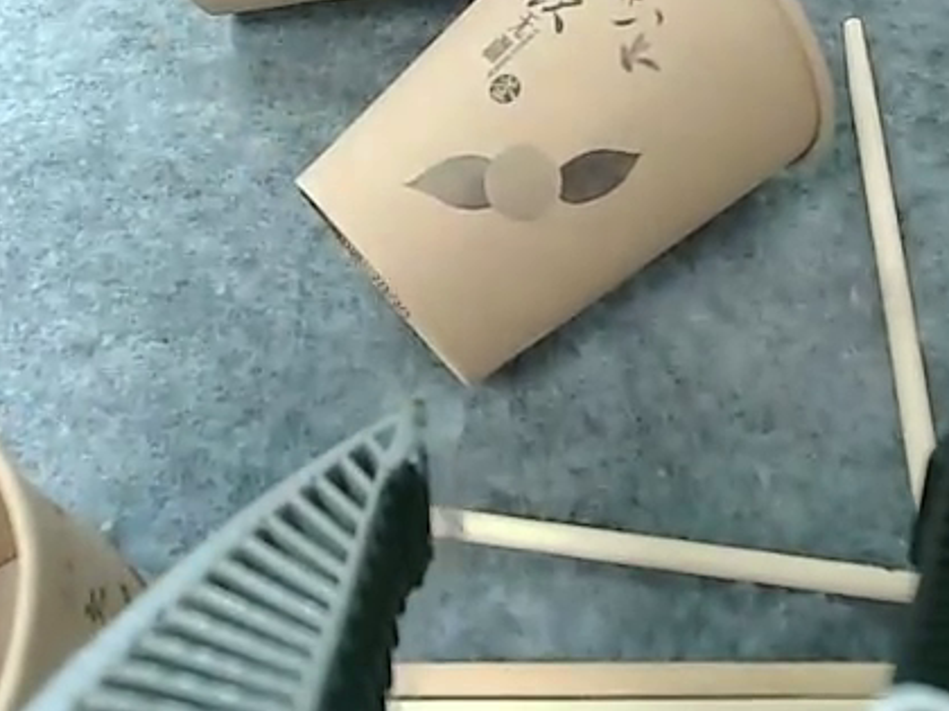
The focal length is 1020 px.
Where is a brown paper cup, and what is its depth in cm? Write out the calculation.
Location: (633, 75)
Opposite edges: (476, 3), (671, 243)
Span in the image = √((671 − 476)² + (243 − 3)²) = 309 px
Real span ≈ 5.7 cm
Distance = focal length × real span / span in the image = 1020 × 5.7 / 309 = 18.8 cm
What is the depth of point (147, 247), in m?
0.224
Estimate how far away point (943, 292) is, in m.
0.215
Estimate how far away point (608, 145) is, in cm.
17.6
